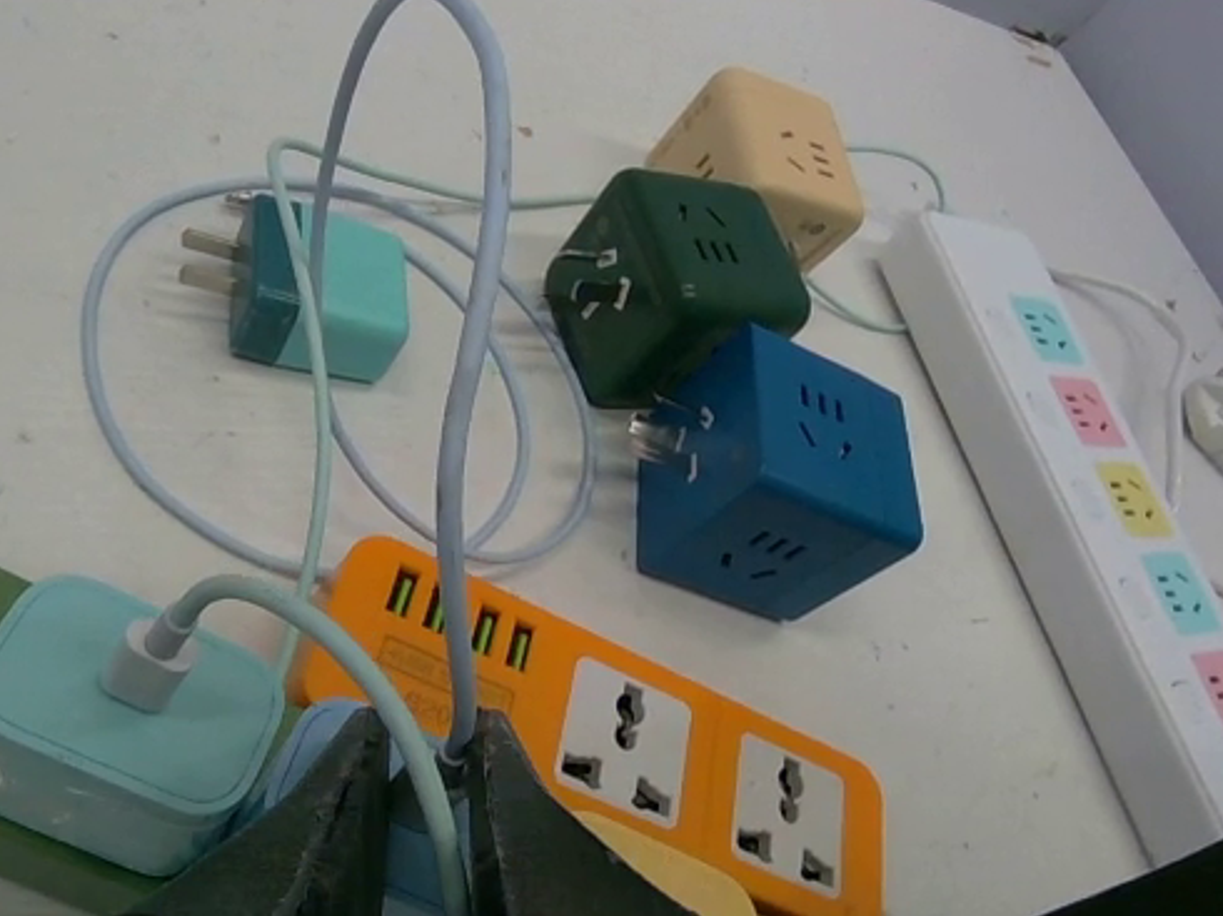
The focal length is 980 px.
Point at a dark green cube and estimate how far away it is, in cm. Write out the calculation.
Pixel: (680, 260)
Opposite edges: (557, 326), (772, 222)
Apparent size = sqrt((772 - 557)^2 + (326 - 222)^2) = 239 px
Physical size ≈ 7.6 cm
Distance from the camera = focal length * physical size / apparent size = 980 * 7.6 / 239 = 31.2 cm
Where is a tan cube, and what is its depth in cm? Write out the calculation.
Pixel: (752, 131)
Opposite edges: (692, 103), (862, 217)
Apparent size = sqrt((862 - 692)^2 + (217 - 103)^2) = 205 px
Physical size ≈ 7.4 cm
Distance from the camera = focal length * physical size / apparent size = 980 * 7.4 / 205 = 35.4 cm
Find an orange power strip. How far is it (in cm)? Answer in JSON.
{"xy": [640, 747], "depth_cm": 23.2}
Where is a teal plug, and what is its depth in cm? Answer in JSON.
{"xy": [363, 275], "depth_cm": 26.7}
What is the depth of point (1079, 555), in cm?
36.6
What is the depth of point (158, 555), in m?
0.232
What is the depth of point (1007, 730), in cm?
34.5
